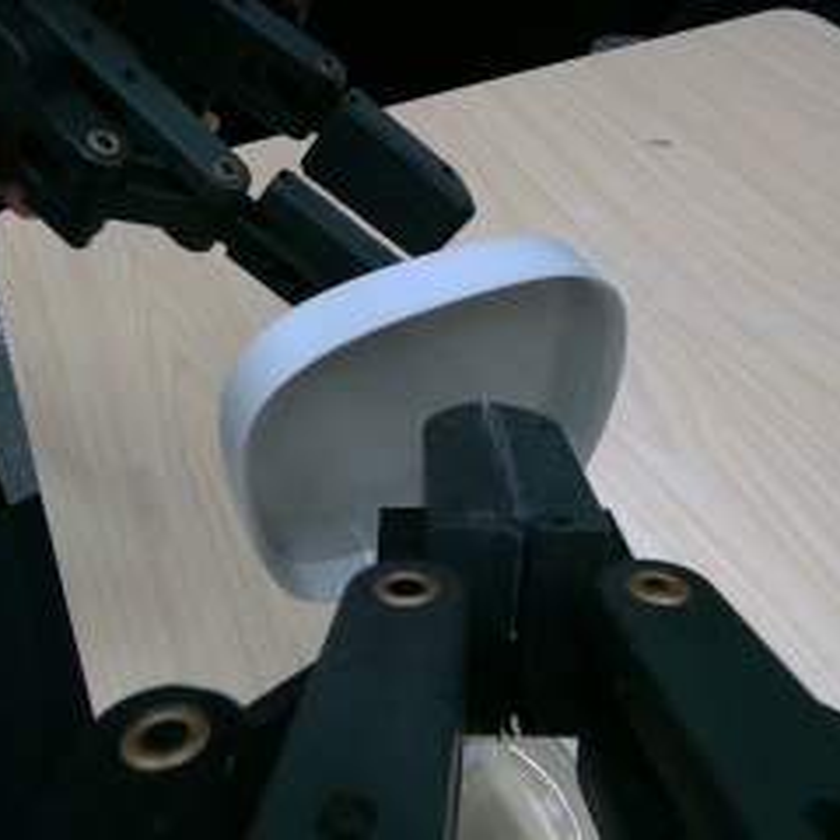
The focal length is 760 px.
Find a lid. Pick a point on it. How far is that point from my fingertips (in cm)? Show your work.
Where the fingertips would meet: pixel (478, 463), depth ≈ 11.2 cm
Lid: pixel (484, 323), depth ≈ 10.9 cm
Forward = object depth - fingertip depth = 10.9 - 11.2 = -0.3 cm
Right of the fingertips ≈ 0.1 cm
Down from the fingertips ≈ -2.0 cm
Total distance = √(forward² + right² + down²) = √((-0.3)² + 0.1² + (-2.0)²) = 2.0 cm
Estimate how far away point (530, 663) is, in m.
0.077
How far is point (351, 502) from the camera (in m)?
0.145
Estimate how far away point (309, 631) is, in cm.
26.5
